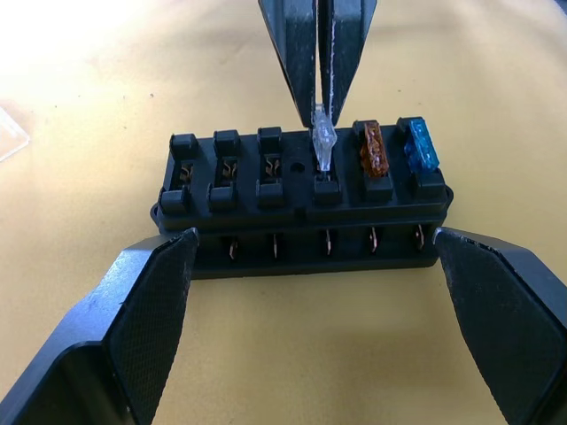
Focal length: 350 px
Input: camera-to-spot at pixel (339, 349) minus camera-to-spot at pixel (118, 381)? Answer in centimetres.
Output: 4.9
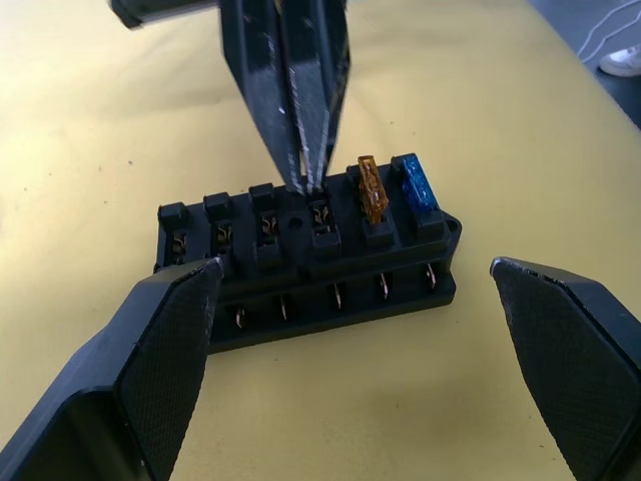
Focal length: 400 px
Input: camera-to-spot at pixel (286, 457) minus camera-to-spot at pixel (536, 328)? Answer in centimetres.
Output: 2.8
